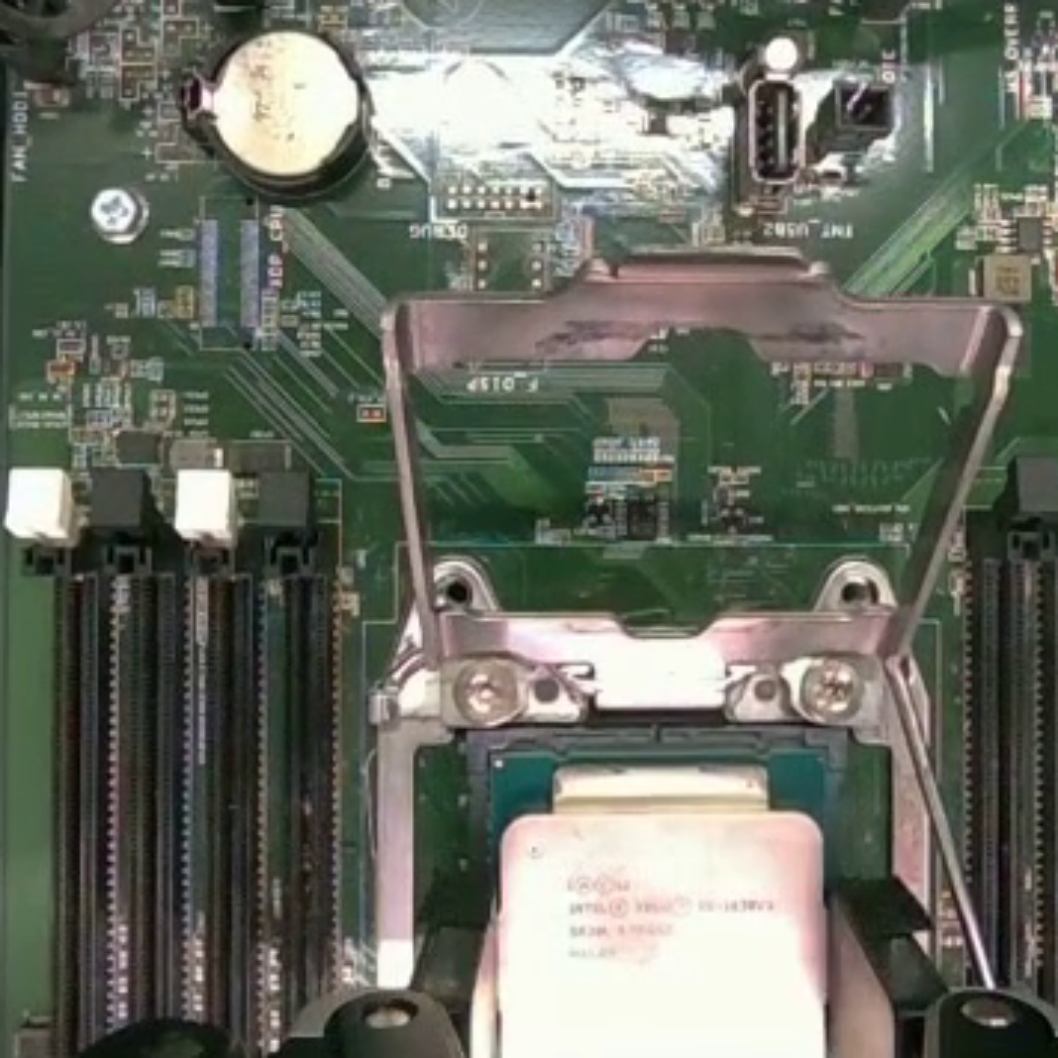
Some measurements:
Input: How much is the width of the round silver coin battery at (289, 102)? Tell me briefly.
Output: Probably around 1.0 inches.
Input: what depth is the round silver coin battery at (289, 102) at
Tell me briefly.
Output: Close to 6.2 inches.
